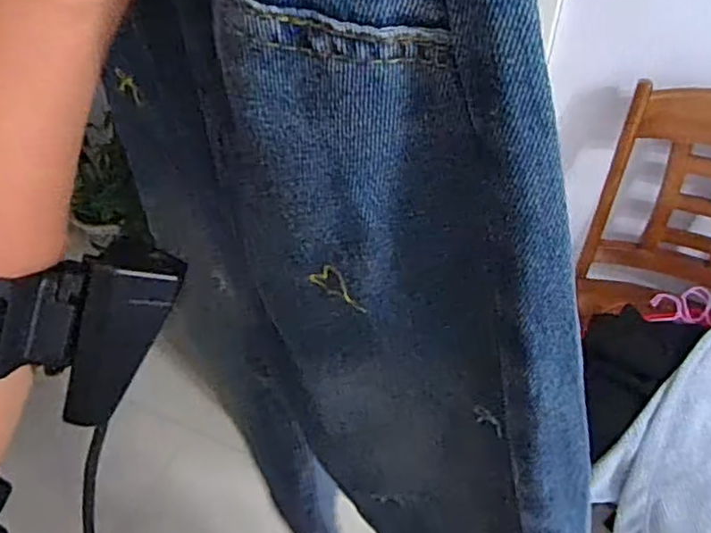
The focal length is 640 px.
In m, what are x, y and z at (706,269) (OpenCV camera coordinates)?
(0.724, 0.006, 1.255)

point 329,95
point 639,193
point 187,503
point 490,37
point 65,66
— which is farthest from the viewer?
point 187,503

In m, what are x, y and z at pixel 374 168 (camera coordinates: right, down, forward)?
(0.006, -0.029, 0.188)

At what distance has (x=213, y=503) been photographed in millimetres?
1574

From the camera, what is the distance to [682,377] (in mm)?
1092

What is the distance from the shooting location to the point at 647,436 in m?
1.075

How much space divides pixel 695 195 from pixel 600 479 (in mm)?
585

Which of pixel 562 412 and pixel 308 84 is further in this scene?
pixel 562 412

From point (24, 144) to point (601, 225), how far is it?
4.074 feet

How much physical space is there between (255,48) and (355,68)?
1.07 inches

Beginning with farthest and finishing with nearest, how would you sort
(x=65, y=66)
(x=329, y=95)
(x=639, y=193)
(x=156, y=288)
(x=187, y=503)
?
(x=187, y=503) → (x=639, y=193) → (x=156, y=288) → (x=65, y=66) → (x=329, y=95)

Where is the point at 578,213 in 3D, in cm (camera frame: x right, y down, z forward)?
(52.3, -12.3, 145.3)

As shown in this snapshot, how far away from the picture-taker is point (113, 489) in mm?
1551

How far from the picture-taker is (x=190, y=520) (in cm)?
156.1

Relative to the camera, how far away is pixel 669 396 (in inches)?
42.69

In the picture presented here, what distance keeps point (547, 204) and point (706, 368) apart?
109.4cm

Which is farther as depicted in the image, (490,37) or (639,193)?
(639,193)

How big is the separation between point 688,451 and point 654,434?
5.9 centimetres

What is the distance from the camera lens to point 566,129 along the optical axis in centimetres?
138.8

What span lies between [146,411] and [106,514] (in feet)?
0.807

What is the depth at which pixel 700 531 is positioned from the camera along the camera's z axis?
1.043 meters

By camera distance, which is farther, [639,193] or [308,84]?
[639,193]

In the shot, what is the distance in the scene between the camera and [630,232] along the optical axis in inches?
51.72
